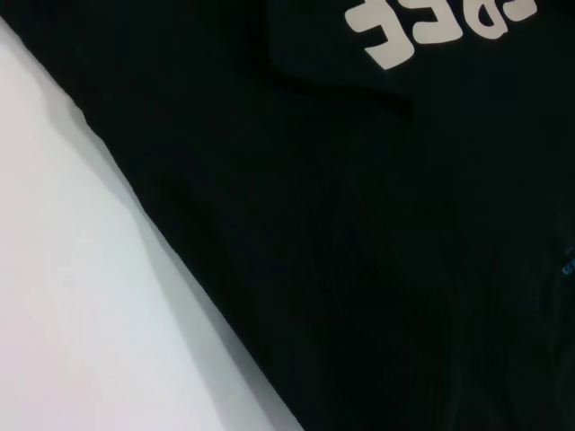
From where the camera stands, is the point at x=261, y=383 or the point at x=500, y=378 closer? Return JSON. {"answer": "point at x=261, y=383"}
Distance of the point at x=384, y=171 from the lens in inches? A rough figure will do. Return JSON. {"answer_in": 10}
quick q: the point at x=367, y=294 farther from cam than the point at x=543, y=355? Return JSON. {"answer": false}
